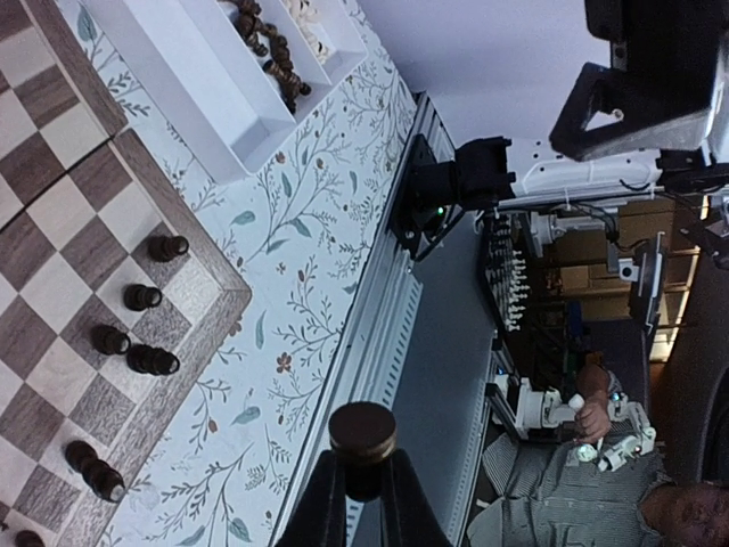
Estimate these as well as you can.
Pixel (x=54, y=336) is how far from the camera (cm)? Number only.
15.1
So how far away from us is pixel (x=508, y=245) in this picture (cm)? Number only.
96.1
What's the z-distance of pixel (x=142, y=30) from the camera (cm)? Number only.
18.5
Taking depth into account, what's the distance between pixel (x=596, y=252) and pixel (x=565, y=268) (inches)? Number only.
18.0
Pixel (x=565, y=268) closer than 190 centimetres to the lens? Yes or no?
no
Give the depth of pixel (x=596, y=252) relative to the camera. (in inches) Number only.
161.5
